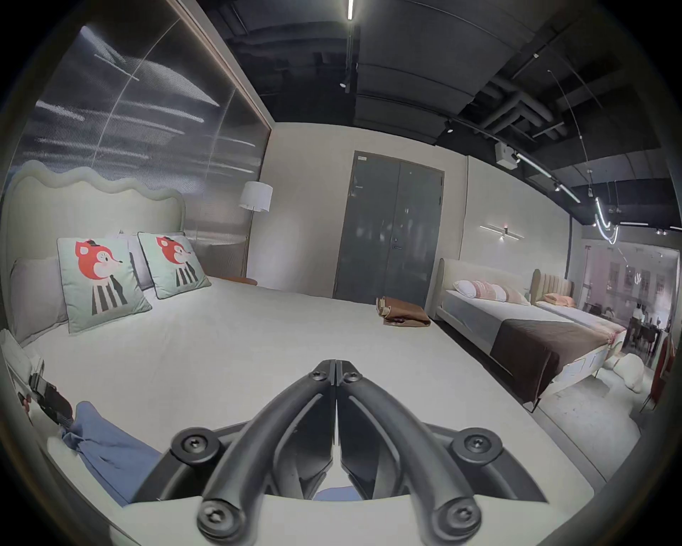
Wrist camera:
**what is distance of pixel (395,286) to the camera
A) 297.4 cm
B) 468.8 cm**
A) 297.4 cm

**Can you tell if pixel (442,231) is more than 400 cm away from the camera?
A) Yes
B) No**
B) No

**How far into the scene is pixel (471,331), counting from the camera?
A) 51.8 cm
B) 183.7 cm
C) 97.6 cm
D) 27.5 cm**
B) 183.7 cm

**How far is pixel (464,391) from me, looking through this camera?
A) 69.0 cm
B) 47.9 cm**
B) 47.9 cm

